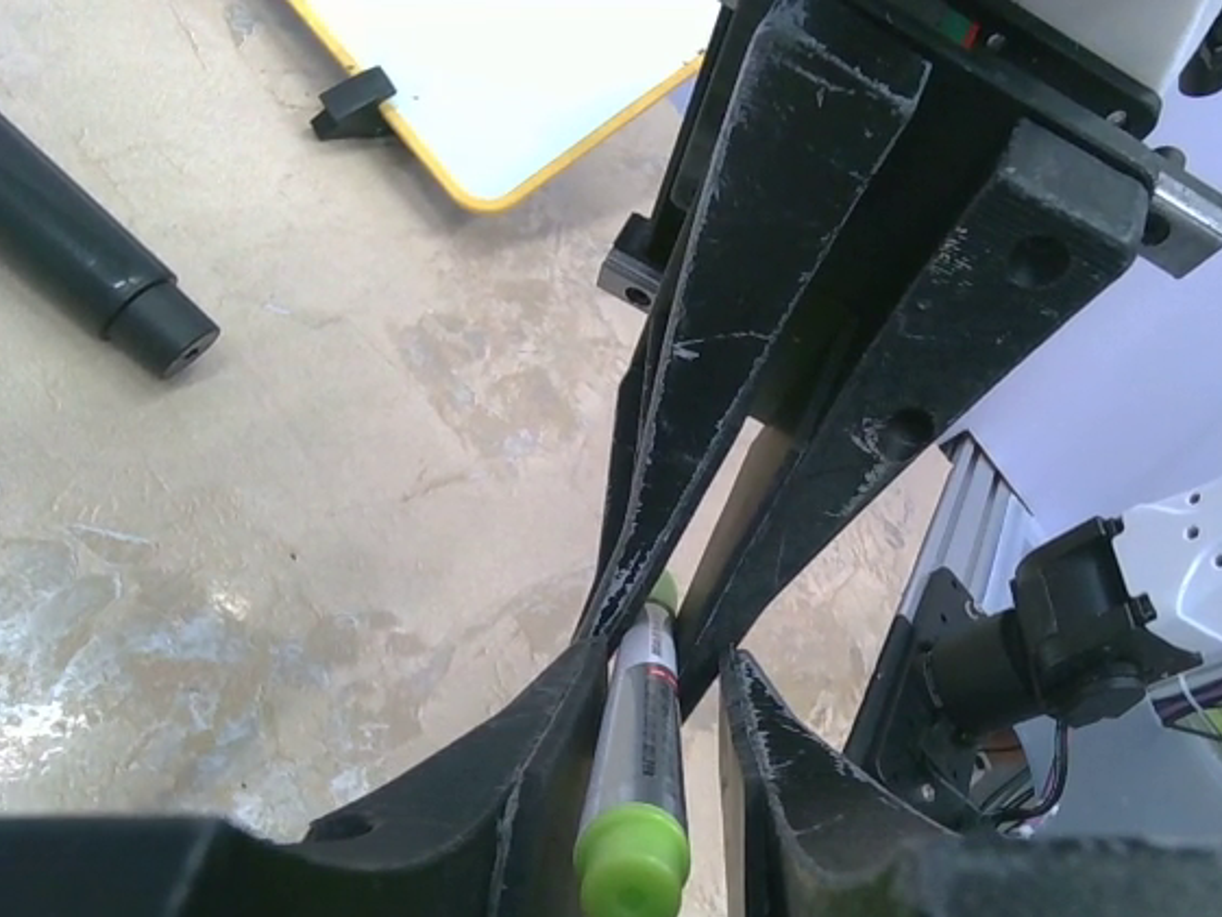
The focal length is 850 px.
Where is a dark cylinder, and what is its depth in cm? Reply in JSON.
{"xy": [57, 234], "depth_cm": 25.3}
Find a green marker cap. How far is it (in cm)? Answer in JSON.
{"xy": [634, 848], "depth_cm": 7.3}
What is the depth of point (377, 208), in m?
0.387
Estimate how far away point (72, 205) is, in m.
0.257
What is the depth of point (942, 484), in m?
0.676
